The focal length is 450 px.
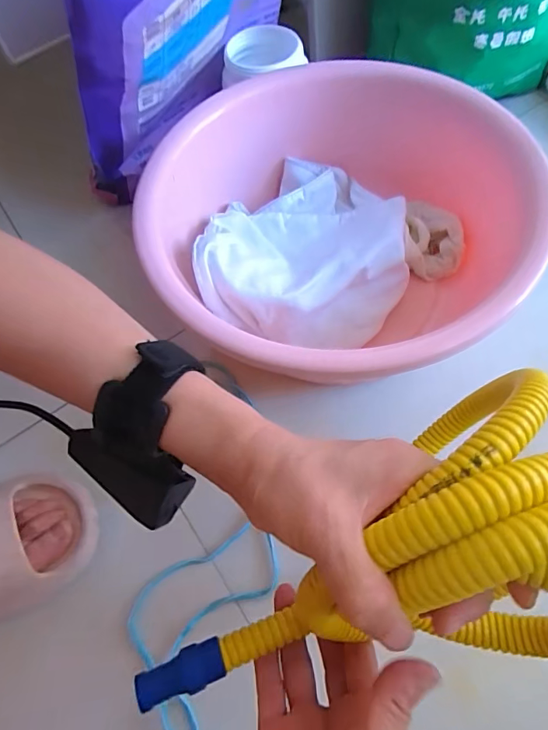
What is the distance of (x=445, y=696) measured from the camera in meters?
0.40

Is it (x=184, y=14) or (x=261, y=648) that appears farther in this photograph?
(x=184, y=14)

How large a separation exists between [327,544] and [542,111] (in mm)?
774

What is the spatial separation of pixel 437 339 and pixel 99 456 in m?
0.24

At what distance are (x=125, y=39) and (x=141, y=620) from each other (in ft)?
1.56

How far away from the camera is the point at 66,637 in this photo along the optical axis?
43.6 centimetres

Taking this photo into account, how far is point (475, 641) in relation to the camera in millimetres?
235

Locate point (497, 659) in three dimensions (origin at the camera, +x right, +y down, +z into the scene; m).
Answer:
(0.203, 0.265, 0.398)

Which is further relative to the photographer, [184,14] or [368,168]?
[368,168]

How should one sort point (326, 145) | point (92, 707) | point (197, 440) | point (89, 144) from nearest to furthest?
point (197, 440) → point (92, 707) → point (89, 144) → point (326, 145)

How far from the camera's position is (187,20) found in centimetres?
40.1

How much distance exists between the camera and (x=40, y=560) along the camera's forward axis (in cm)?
42.4

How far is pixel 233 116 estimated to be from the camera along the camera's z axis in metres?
0.53

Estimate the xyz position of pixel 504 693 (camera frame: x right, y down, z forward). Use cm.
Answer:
(20.2, 28.5, 38.5)

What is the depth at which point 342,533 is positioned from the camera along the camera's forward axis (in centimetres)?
17.7

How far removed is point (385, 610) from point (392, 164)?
21.70 inches

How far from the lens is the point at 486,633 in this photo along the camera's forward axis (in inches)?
9.20

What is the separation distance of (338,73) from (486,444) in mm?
494

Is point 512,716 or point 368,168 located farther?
point 368,168

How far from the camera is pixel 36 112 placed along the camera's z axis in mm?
1389

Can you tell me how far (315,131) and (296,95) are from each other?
4.9cm

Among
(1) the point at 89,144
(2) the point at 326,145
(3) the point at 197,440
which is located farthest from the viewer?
(2) the point at 326,145

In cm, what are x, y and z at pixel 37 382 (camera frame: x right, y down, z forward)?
(-12.6, 0.8, 25.8)
